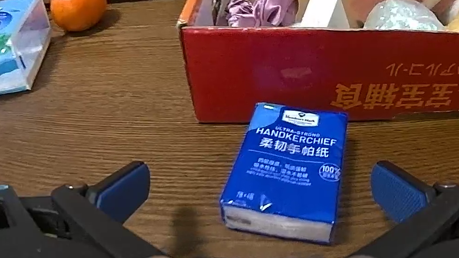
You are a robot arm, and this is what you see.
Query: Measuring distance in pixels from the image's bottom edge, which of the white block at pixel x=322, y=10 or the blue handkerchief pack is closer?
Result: The blue handkerchief pack
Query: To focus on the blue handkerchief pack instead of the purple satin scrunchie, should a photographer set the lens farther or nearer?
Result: Nearer
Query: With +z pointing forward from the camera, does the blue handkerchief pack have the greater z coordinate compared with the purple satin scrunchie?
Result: No
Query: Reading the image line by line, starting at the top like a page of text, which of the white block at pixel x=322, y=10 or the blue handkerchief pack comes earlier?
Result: The white block
